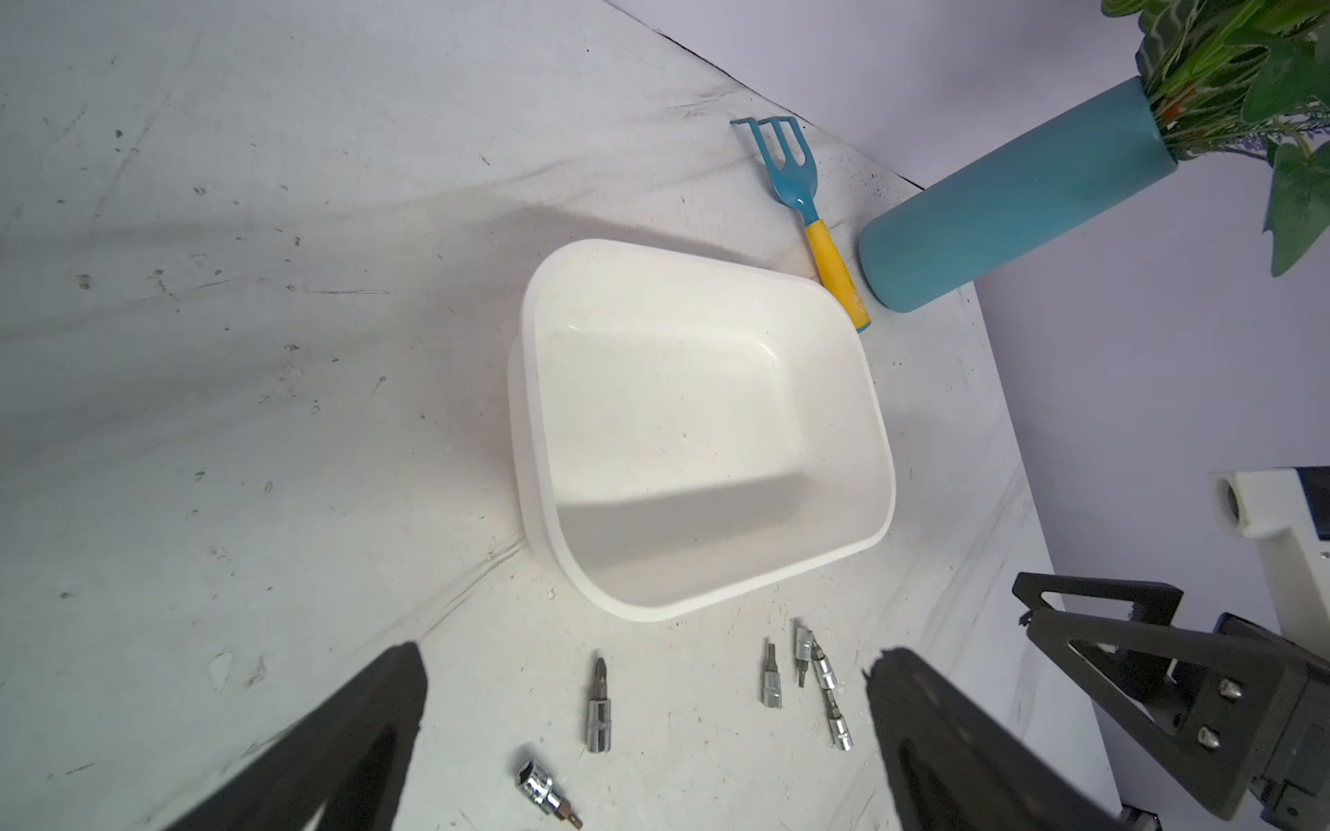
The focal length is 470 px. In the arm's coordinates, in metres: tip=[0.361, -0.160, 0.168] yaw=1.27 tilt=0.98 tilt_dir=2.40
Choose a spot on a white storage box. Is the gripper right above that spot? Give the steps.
White storage box: at (704, 454)
Going straight down, the gripper lands at: (478, 637)
Error right in the image ≈ 0.129 m
Error up in the image ≈ 0.100 m
Image right, in the arm's axes = (cos(yaw), sin(yaw)) = (cos(1.27), sin(1.27)) = (0.296, 0.955)
Image up, in the arm's axes = (-sin(yaw), cos(yaw)) = (-0.955, 0.296)
Move = error right × image right + error up × image up = 0.129 × (0.296, 0.955) + 0.100 × (-0.955, 0.296) = (-0.057, 0.153) m
Goal = tip + move = (0.361, -0.160) + (-0.057, 0.153) = (0.304, -0.007) m
Length of the move = √((-0.057)² + 0.153²) = 0.163 m
Lined up (within 0.02 m)? 0.163 ≥ 0.02, so no
